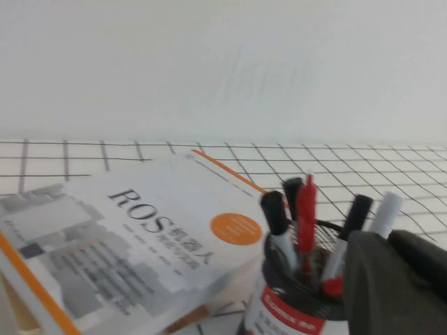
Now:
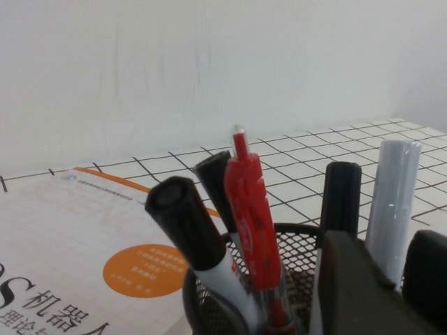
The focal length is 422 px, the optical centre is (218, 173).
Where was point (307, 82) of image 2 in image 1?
[378, 105]
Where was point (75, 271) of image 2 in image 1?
[194, 220]
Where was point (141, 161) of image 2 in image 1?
[231, 147]
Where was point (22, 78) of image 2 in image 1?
[164, 77]
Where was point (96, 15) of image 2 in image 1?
[223, 38]
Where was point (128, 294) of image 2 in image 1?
[223, 240]
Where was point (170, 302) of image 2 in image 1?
[246, 249]
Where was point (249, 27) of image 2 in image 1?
[337, 56]
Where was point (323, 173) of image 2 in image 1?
[370, 185]
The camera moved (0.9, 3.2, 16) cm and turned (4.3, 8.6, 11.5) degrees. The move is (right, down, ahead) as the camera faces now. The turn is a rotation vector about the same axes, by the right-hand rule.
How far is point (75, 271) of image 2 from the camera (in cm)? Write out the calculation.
Match in image 1: (194, 220)
Lens distortion: small
With the camera's turn undone = (194, 220) rotated by (-4.3, -8.6, -11.5) degrees = (143, 264)
Disparity in x = 143 - 75 = 68 px
Pixels from centre = 143 - 218 = -75 px
Depth = (focal length * move right - pixels from centre * move ahead) / disparity = (422 * 0.9 - (-75) * 16) / 68 = (379.8 - (-1200)) / 68 = 1579.8 / 68 = 23.2 cm
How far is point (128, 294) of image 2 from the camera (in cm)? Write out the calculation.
Match in image 1: (223, 240)
Lens distortion: small
With the camera's turn undone = (223, 240) rotated by (-4.3, -8.6, -11.5) degrees = (176, 277)
Disparity in x = 176 - 128 = 48 px
Pixels from centre = 176 - 218 = -42 px
Depth = (focal length * move right - pixels from centre * move ahead) / disparity = (422 * 0.9 - (-42) * 16) / 48 = (379.8 - (-672)) / 48 = 1051.8 / 48 = 21.9 cm
